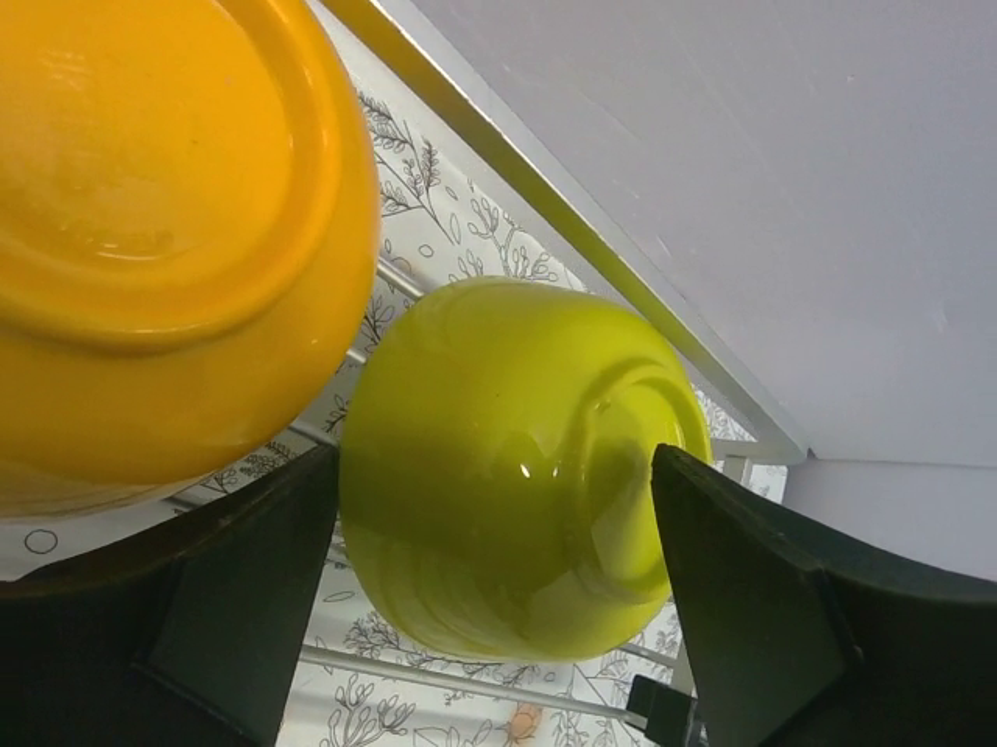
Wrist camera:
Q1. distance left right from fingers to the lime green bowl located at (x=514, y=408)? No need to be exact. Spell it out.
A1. right five millimetres

